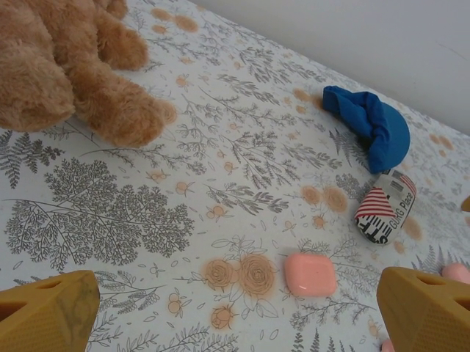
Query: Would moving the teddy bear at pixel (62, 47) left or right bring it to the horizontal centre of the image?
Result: Right
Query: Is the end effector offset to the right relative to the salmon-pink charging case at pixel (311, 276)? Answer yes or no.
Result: No
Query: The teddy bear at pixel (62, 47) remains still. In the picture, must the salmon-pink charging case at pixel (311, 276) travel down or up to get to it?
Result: Up
